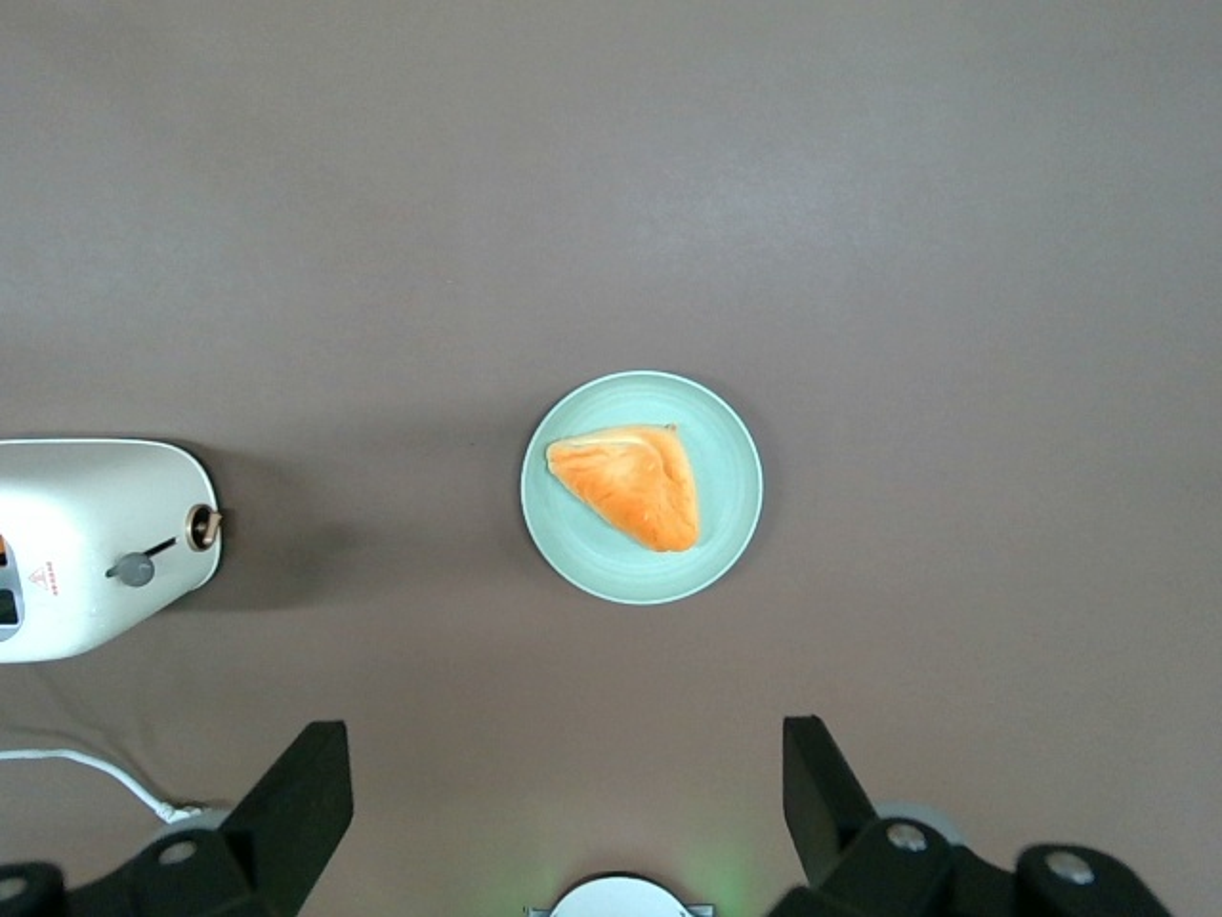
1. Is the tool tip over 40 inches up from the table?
nope
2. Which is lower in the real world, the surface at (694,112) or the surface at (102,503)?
the surface at (694,112)
